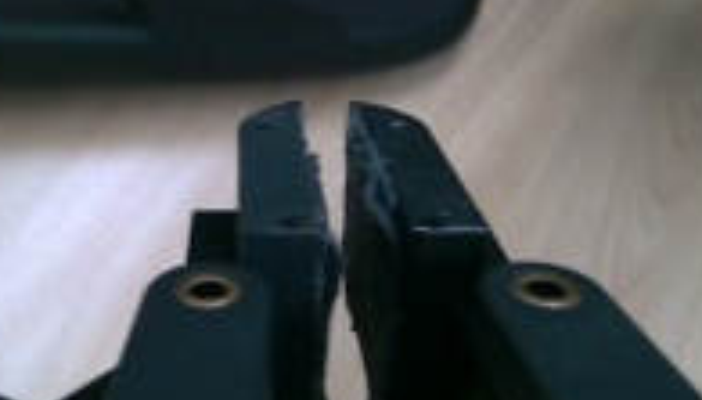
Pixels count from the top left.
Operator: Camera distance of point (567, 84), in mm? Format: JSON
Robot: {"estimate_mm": 299}
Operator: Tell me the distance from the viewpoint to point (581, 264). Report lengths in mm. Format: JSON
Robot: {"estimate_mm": 264}
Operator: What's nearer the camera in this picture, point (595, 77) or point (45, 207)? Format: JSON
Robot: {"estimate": "point (45, 207)"}
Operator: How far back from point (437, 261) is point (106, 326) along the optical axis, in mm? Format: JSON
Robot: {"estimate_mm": 113}
